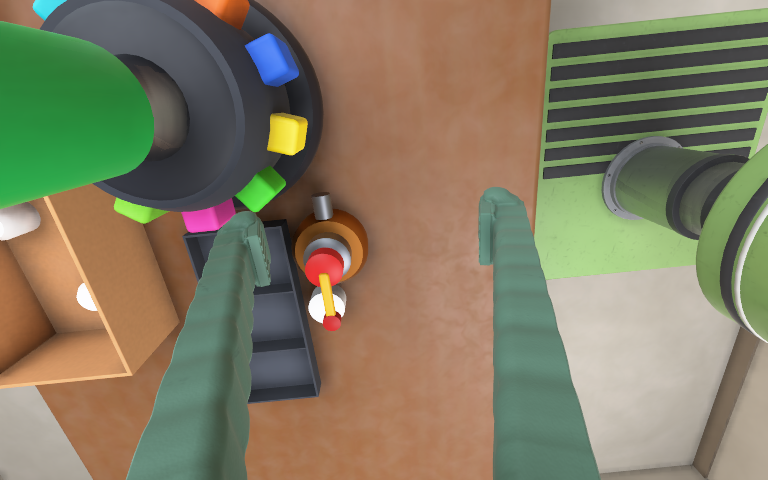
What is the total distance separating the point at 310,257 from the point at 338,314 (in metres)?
0.094

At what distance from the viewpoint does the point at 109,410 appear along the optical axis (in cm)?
67.8

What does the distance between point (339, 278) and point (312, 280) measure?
0.121 feet

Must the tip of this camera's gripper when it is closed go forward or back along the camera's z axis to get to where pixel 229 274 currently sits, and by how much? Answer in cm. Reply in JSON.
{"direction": "back", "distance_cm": 8.2}

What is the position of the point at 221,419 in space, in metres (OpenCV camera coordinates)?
(-0.039, 0.043, 0.082)

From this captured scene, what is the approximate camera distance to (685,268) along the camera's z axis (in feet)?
4.917

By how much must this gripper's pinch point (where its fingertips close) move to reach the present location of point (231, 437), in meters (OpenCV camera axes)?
(-0.029, 0.057, -0.151)

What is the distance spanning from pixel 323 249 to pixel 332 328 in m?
0.114

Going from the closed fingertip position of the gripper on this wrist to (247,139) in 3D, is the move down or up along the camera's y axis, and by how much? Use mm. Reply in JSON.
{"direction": "up", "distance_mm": 87}

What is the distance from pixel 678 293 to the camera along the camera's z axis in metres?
1.545

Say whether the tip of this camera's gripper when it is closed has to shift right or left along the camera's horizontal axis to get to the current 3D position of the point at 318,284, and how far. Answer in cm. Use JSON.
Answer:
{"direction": "left", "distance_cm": 8.2}

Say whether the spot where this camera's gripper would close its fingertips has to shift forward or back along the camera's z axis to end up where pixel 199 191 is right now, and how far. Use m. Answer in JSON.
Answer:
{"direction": "forward", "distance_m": 0.105}

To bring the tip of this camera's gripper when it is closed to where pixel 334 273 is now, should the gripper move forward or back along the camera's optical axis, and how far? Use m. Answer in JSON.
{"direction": "forward", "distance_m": 0.231}

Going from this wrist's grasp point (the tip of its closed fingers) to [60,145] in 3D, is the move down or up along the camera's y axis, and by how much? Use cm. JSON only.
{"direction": "up", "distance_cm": 4.1}

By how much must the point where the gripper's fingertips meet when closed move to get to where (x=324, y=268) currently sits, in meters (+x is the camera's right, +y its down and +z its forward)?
(-0.072, 0.047, 0.228)

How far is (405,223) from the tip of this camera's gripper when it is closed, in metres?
0.324

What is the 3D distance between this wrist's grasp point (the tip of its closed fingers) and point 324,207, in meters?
0.278

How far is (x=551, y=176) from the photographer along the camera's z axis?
0.798 metres

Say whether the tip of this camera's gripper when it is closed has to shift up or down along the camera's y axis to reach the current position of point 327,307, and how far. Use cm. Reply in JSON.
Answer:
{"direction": "down", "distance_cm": 10.3}

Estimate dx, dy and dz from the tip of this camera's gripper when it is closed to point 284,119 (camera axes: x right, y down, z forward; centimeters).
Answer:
(-9.5, -11.6, 11.9)
